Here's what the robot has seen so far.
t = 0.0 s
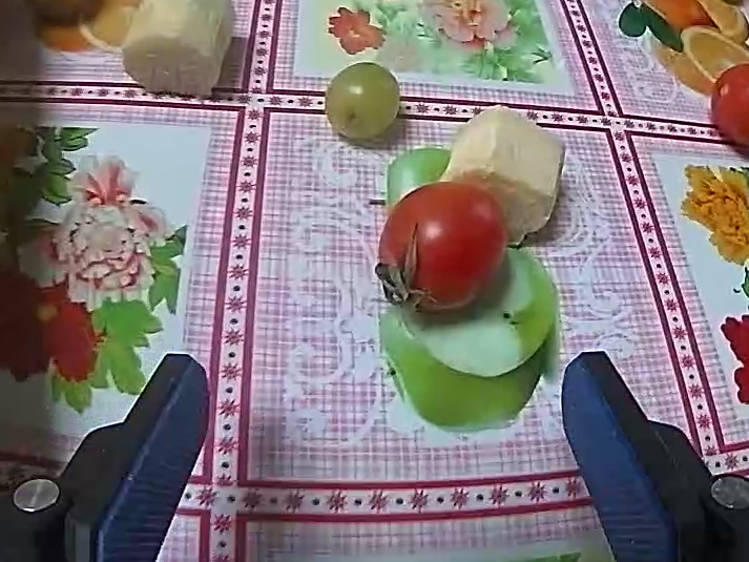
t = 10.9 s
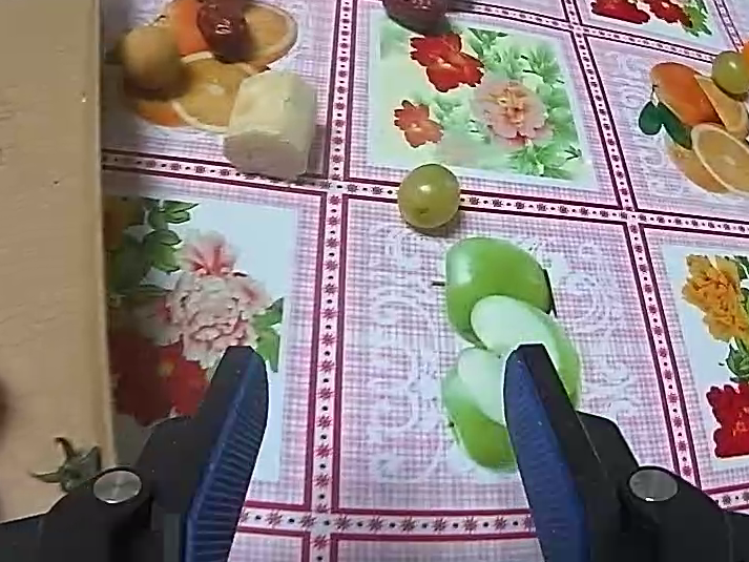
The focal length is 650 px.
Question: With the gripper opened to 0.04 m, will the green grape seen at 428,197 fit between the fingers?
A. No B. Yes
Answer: B

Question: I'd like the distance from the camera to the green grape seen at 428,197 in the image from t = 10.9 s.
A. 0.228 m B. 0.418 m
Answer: A

